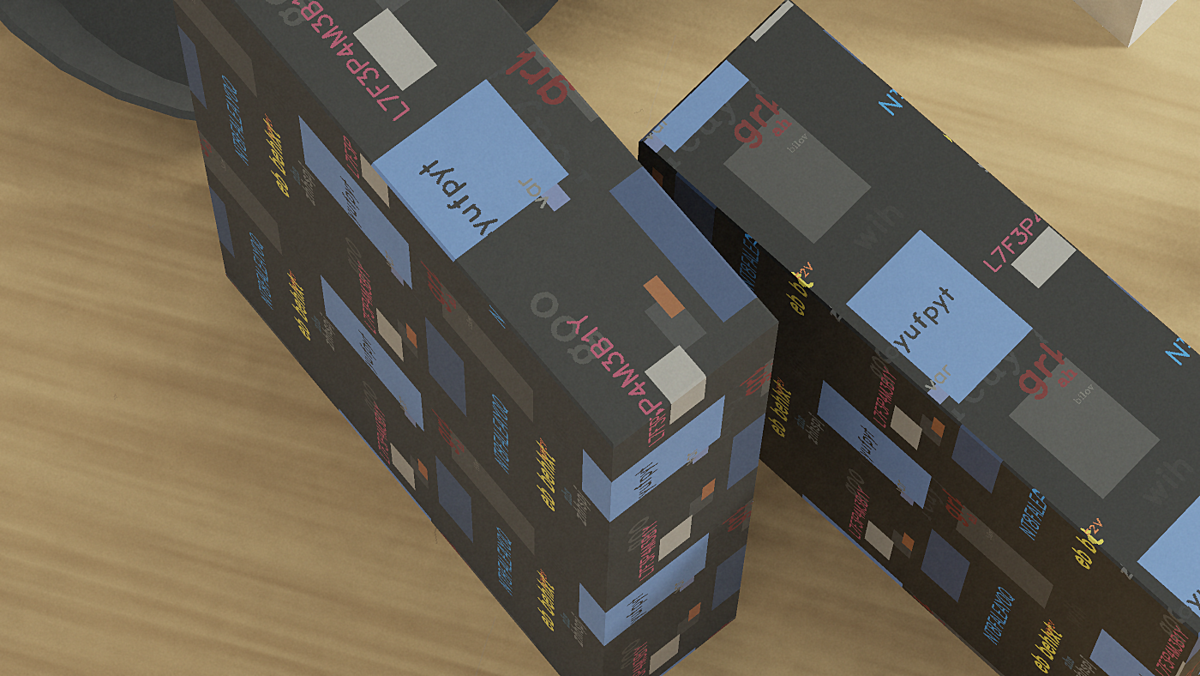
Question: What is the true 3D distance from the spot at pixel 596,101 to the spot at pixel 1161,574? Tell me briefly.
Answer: My estimate is 31 cm.

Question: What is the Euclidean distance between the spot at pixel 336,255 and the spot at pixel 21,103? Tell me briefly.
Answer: Approximately 23 cm.

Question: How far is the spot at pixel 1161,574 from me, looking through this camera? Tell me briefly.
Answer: It's about 122 cm away.

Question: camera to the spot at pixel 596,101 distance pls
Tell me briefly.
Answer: Maybe 145 cm.

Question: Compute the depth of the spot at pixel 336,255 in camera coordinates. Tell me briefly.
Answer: Its depth is about 126 cm.

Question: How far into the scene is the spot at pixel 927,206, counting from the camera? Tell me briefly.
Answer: I'd estimate 126 cm.

